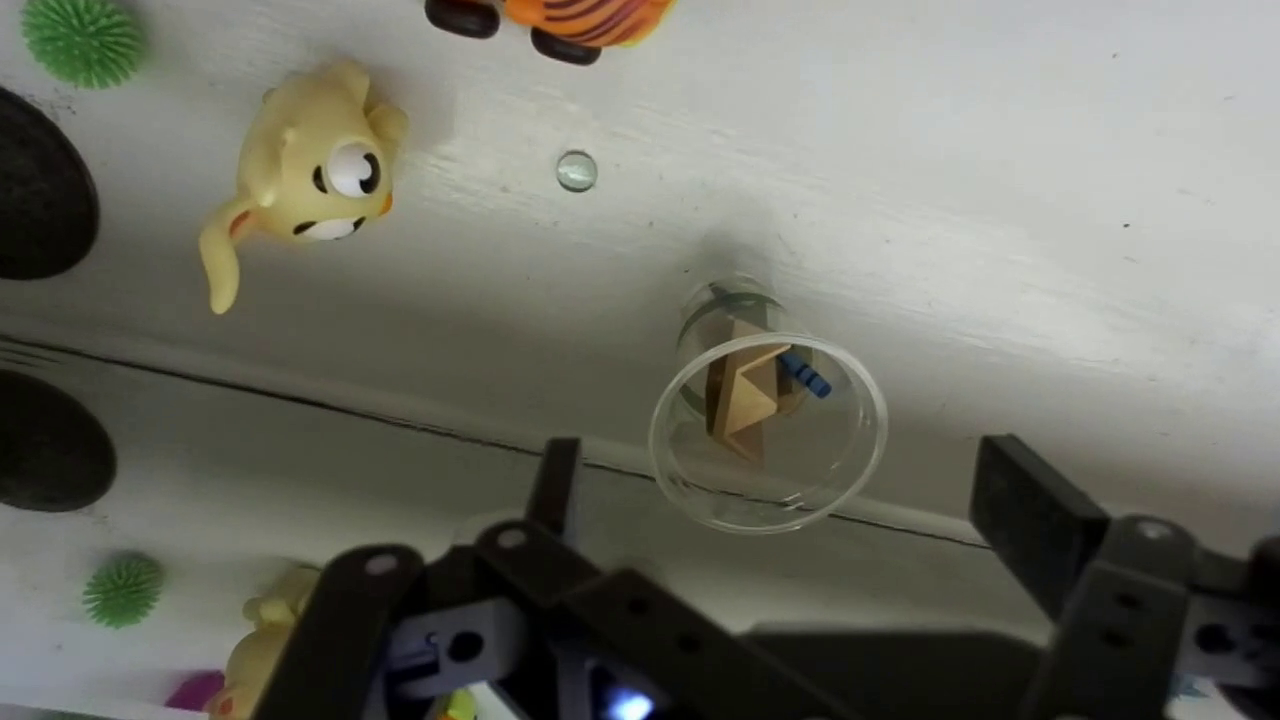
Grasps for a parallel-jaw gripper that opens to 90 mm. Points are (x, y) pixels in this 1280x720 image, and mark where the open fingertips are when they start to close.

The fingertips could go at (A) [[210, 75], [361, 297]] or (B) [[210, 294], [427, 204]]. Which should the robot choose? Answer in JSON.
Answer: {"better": "B", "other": "slips"}

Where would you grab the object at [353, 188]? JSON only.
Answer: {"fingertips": [[179, 223], [407, 165]]}

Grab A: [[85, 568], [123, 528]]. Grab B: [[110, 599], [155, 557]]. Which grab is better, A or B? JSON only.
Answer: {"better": "B", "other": "slips"}

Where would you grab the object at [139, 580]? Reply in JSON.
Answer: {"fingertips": [[69, 550], [186, 613]]}

